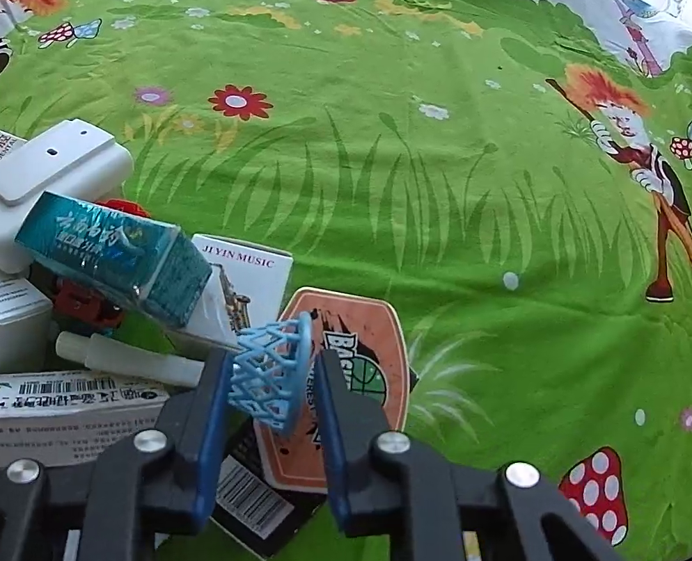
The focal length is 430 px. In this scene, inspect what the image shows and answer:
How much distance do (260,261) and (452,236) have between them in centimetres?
11.4

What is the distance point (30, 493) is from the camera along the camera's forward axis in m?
0.053

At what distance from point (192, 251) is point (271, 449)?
0.219 feet

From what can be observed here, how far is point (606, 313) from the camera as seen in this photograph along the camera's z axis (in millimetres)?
223

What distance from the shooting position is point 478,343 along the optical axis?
0.201m

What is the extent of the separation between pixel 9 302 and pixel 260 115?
17.7cm

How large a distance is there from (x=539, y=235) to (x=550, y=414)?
103mm

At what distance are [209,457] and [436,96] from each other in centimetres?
27.4

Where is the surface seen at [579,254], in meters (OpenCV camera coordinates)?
(0.146, -0.013, 0.237)

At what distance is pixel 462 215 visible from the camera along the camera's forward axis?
0.232m

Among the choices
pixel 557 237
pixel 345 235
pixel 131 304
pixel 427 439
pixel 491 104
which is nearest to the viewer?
pixel 131 304

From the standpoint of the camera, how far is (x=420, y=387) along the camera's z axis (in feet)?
0.617

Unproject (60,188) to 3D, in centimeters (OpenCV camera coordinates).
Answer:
(-12.3, -3.9, 15.3)

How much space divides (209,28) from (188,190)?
163 millimetres

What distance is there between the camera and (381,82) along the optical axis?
27.3 cm

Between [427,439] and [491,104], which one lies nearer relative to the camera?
[427,439]

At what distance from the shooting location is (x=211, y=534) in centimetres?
14.7

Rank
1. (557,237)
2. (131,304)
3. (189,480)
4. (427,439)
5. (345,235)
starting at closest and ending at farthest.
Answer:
(189,480)
(131,304)
(427,439)
(345,235)
(557,237)

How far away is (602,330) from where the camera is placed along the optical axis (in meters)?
0.217

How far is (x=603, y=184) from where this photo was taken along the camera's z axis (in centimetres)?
27.1

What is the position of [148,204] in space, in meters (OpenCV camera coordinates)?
(-0.102, -0.039, 0.203)

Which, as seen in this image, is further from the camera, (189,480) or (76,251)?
(76,251)

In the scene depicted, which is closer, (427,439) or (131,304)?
(131,304)
